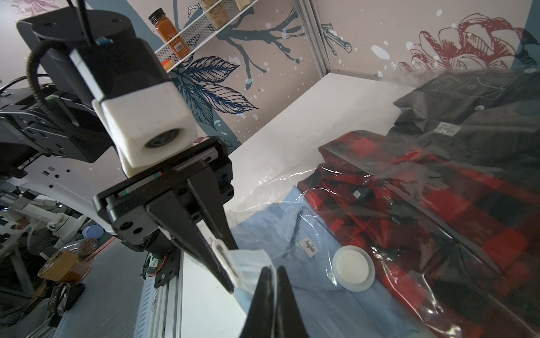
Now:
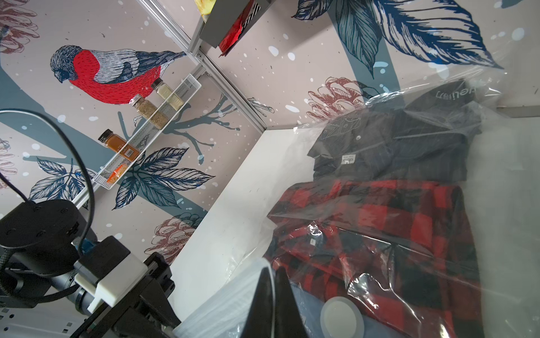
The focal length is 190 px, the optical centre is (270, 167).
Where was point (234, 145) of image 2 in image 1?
[288, 79]
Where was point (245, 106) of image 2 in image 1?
[315, 34]
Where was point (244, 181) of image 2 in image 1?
[291, 124]
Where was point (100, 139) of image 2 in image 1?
[151, 18]
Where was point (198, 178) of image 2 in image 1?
[240, 105]
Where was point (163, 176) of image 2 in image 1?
[207, 89]
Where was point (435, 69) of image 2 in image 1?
out of view
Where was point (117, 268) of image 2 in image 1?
moved
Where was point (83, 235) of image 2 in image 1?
moved
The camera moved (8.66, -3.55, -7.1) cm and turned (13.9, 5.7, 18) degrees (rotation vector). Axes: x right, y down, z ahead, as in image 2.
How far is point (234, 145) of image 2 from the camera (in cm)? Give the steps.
Match in image 1: (288, 79)
Lens distortion: small, but non-square pixels can throw off triangulation
Depth: about 89.4 cm
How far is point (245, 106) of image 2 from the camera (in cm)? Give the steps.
Match in image 1: (315, 34)
Lens distortion: small, but non-square pixels can throw off triangulation
Depth: about 87.0 cm
